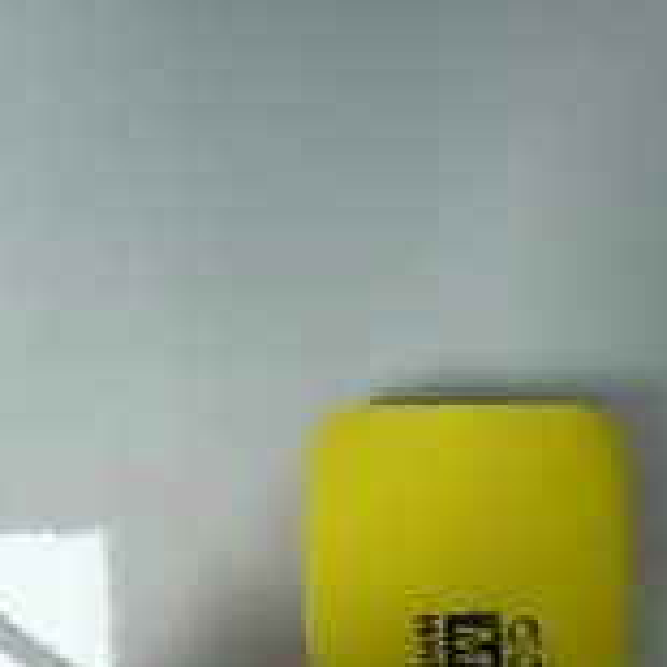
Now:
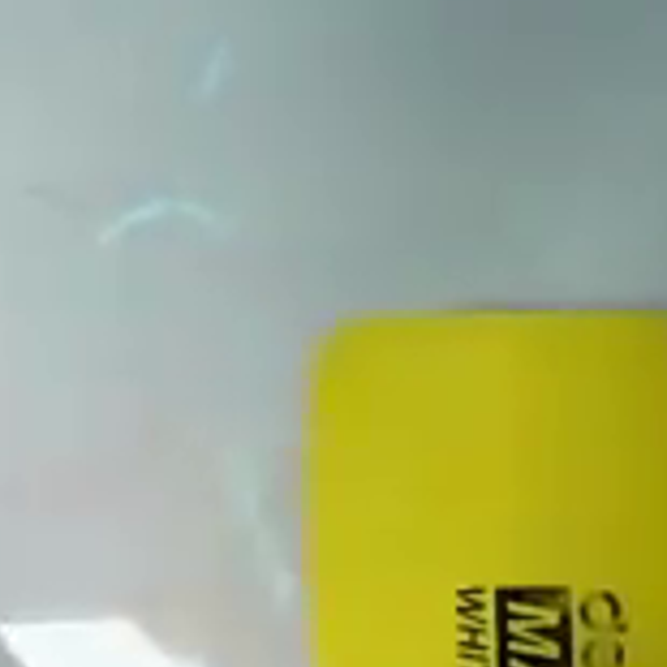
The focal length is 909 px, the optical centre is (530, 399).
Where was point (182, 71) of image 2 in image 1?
[178, 124]
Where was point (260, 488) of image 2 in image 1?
[262, 502]
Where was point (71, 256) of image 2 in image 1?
[84, 295]
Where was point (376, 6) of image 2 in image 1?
[353, 71]
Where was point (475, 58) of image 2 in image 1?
[441, 127]
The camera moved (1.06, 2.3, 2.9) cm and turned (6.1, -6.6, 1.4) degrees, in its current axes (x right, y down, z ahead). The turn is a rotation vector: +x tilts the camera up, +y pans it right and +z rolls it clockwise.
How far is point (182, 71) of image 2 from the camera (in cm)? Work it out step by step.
Same point in image 1: (178, 124)
Lens distortion: too large to triangulate
Depth by eye ≈ 14.1 cm
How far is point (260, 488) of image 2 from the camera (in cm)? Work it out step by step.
Same point in image 1: (262, 502)
Lens distortion: too large to triangulate
Depth by eye ≈ 12.8 cm
